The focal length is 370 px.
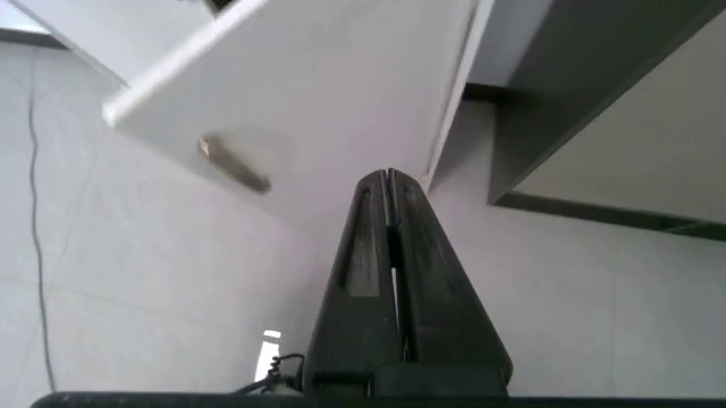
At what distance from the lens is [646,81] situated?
39.9cm

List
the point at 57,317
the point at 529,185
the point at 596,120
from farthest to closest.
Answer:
the point at 57,317
the point at 529,185
the point at 596,120

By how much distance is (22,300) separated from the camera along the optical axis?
44.87 inches

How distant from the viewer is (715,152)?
1.772ft

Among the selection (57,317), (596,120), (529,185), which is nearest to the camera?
(596,120)

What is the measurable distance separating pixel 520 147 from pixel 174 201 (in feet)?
3.24

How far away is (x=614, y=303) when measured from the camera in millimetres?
997

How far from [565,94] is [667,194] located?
37.4cm

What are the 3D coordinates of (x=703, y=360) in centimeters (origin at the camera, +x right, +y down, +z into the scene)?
(89.4, 41.5, 95.6)

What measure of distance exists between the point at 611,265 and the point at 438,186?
0.52 meters

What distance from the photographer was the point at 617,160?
0.61 metres

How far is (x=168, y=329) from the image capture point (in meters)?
1.08

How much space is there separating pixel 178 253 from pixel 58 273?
1.295 feet

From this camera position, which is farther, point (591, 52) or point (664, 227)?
point (664, 227)

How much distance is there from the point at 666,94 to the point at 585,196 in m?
0.43

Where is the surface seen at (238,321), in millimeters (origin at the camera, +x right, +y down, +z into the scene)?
(-352, 345, 1068)

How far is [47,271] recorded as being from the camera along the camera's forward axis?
3.763ft

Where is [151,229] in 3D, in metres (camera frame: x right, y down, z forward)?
(-0.643, 0.085, 1.135)

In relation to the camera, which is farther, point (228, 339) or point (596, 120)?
point (228, 339)

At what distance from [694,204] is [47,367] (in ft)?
5.70

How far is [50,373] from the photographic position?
1095mm

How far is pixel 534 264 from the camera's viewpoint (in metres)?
1.03

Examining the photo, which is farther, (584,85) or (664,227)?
(664,227)
